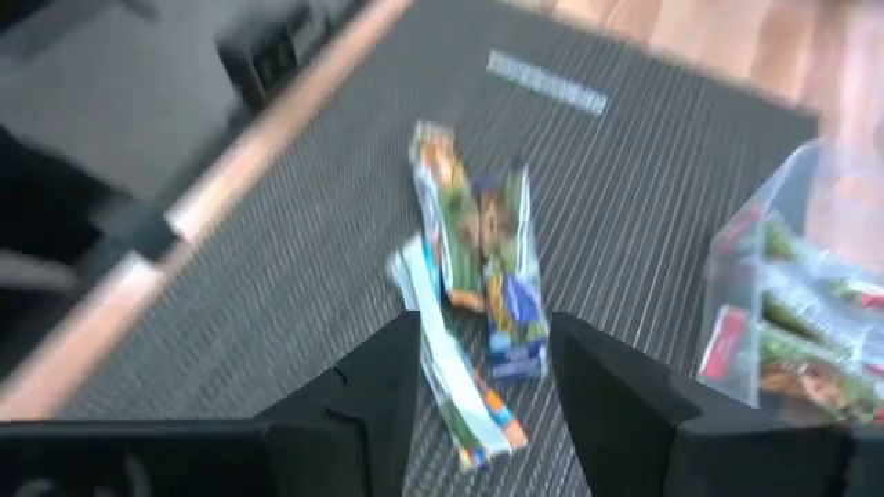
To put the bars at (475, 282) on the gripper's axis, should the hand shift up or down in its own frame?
down
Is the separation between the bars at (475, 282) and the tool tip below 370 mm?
yes
